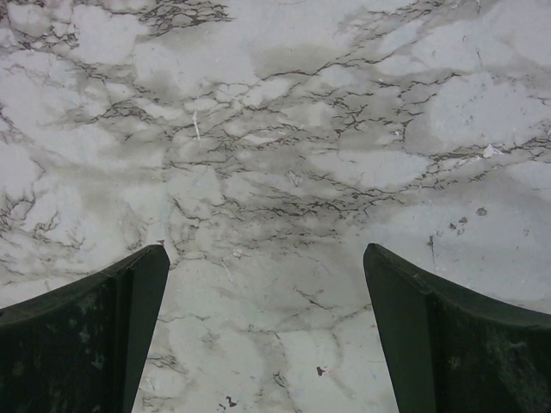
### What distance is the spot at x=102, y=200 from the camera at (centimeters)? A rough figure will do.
27 cm.

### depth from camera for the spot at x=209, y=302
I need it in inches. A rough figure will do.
10 in.

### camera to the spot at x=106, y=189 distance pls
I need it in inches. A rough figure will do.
10 in.

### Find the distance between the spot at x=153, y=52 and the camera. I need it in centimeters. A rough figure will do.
24 cm.

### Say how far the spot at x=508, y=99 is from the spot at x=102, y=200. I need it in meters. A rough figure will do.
0.29 m.

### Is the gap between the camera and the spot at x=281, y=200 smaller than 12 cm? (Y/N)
N.

